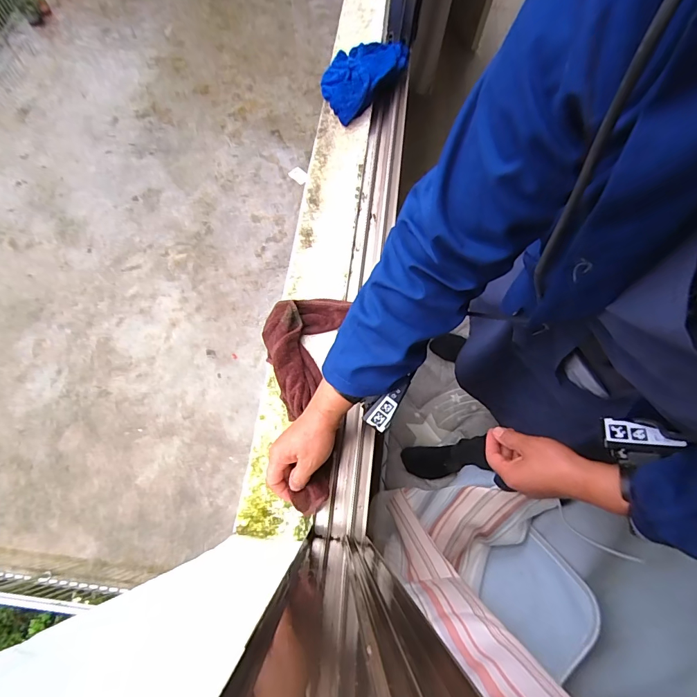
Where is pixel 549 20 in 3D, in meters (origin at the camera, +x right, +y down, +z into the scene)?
(0.094, -0.154, 0.178)

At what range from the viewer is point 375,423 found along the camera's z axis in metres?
0.441

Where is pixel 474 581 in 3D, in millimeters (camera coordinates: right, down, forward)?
(249, 459, 771)

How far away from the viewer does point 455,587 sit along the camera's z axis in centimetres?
59.2

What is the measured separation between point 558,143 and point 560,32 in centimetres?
5.0

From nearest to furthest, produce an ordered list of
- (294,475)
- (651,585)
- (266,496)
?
1. (294,475)
2. (266,496)
3. (651,585)

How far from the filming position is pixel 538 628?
66.0 centimetres

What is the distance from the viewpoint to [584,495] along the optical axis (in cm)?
37.8

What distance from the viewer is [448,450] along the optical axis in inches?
41.51

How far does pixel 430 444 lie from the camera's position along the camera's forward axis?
1.075 m

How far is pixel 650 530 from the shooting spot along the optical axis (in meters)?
0.340

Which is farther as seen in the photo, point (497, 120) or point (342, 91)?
point (342, 91)

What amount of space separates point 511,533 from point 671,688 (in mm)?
305

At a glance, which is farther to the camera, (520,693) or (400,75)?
(400,75)

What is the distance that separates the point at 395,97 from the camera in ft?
2.484

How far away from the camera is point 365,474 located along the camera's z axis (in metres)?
0.531

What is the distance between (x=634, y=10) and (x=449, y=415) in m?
1.014

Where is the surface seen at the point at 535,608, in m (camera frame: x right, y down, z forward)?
(0.324, 0.451, 0.677)

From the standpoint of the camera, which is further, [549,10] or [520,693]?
[520,693]

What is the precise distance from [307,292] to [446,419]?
0.649 meters

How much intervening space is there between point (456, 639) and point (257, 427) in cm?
34.9

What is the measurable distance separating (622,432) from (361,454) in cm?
30.6

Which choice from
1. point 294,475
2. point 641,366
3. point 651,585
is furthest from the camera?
point 651,585
